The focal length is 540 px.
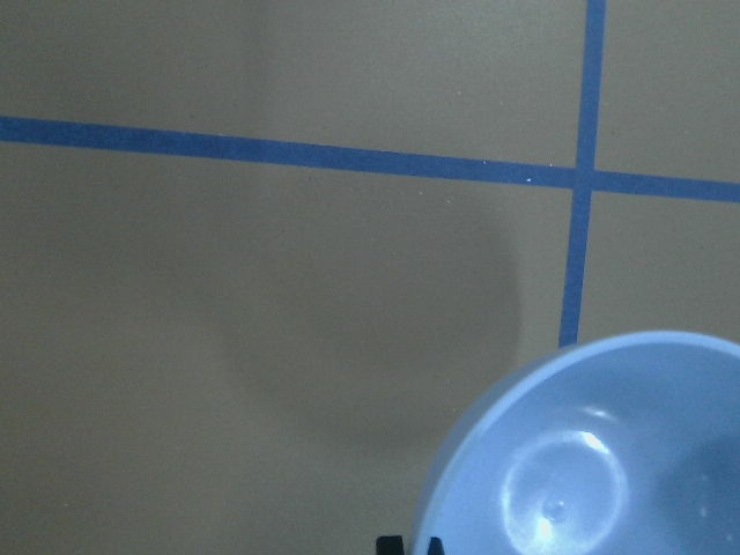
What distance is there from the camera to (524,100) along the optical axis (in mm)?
254

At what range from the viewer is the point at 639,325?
0.277m

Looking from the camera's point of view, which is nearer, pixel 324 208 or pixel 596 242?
pixel 324 208

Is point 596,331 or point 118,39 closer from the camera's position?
point 118,39

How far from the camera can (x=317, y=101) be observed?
0.779ft

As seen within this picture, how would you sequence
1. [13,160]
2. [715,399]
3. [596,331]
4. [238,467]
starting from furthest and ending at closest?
[596,331]
[238,467]
[13,160]
[715,399]

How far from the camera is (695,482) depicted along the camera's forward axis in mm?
196

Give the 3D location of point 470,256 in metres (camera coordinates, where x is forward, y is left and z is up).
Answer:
(0.257, -0.048, 0.011)

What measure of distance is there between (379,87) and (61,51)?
0.434 feet

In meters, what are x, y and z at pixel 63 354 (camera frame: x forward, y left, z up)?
(0.230, 0.132, -0.032)

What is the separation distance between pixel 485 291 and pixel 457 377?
1.73 inches

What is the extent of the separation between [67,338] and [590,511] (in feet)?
0.736

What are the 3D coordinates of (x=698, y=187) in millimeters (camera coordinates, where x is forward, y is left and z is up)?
(274, -169, 47)

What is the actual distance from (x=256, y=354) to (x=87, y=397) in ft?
0.244

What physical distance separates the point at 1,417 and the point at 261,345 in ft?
0.372

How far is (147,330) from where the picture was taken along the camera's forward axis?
235 millimetres

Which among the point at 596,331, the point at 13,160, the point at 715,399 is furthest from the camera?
the point at 596,331

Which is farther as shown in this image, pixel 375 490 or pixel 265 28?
pixel 375 490

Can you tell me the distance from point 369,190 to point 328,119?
0.118 ft

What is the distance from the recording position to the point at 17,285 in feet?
0.736

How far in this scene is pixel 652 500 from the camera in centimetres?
20.1

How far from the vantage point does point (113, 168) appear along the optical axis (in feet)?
0.742

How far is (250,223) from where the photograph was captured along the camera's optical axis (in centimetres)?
23.8
